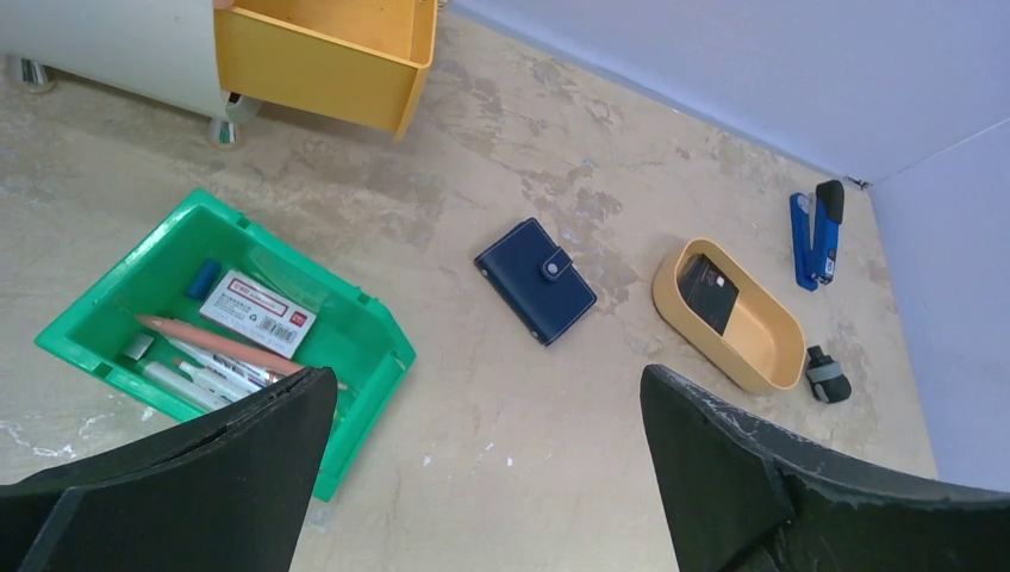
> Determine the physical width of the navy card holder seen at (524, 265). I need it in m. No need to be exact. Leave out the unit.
0.10
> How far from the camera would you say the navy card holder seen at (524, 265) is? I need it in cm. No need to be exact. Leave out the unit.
48
